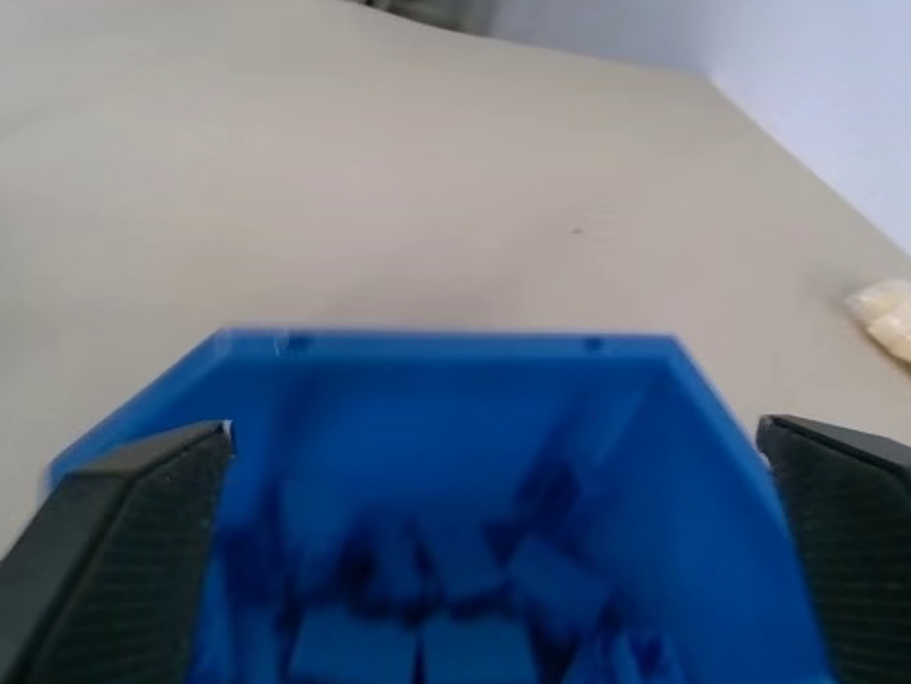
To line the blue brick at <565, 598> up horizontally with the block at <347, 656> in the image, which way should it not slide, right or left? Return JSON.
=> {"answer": "right"}
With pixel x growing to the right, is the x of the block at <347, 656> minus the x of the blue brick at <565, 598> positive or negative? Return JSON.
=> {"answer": "negative"}
